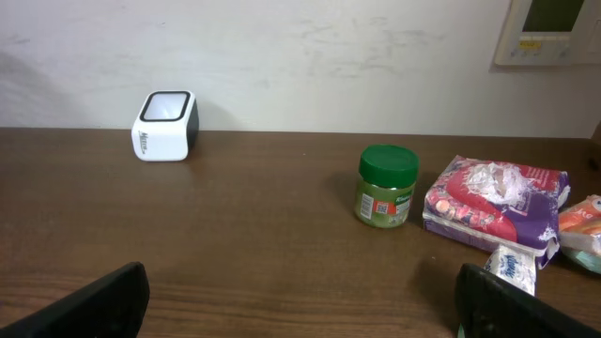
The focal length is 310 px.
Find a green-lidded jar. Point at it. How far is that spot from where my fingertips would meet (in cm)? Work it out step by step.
Where the fingertips would meet: pixel (297, 279), depth ≈ 9.5 cm
Green-lidded jar: pixel (389, 164), depth ≈ 33.3 cm
Forward = object depth - fingertip depth = 33.3 - 9.5 = 23.8 cm
Right of the fingertips ≈ 10.0 cm
Down from the fingertips ≈ -3.8 cm
Total distance = √(forward² + right² + down²) = √(23.8² + 10.0² + (-3.8)²) = 26.1 cm
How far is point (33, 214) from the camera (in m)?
0.387
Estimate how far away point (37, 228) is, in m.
0.364
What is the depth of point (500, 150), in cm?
55.4
